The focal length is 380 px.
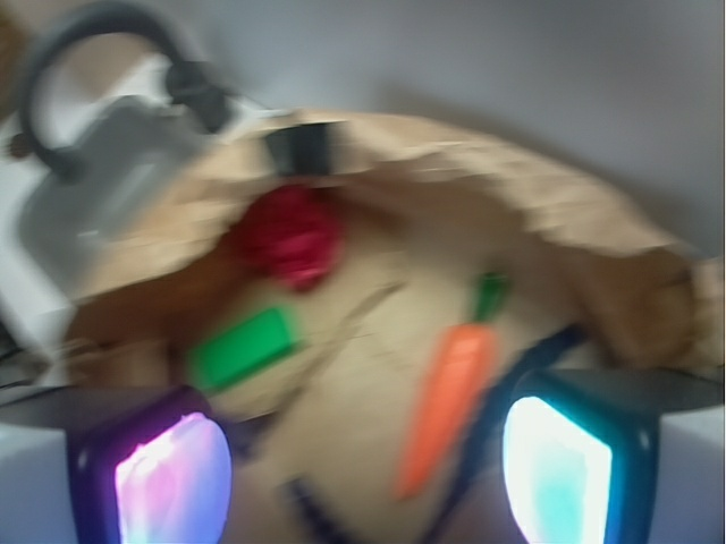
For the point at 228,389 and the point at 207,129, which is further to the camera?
the point at 207,129

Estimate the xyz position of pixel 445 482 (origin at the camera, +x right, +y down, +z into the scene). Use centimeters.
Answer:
(5.1, 10.4, 18.6)

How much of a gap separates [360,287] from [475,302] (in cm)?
6.6

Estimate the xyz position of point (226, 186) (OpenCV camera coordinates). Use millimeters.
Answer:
(-69, -53, 217)

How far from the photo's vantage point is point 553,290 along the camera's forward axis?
0.651ft

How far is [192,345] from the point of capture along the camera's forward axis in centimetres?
22.7

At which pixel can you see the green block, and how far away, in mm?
(245, 346), 219 mm

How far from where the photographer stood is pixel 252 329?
8.69 inches

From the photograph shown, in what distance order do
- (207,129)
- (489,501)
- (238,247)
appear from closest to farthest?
(489,501), (238,247), (207,129)

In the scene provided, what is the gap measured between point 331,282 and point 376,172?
0.222ft

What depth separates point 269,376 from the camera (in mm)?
214

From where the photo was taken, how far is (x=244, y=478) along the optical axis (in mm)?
202

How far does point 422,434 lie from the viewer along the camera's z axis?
184 mm

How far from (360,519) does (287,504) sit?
40mm

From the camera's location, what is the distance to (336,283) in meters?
0.222

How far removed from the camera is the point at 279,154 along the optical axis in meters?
0.212

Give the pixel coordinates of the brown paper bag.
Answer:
(590, 244)

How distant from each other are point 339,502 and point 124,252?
7.23 inches

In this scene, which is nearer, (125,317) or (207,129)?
(125,317)
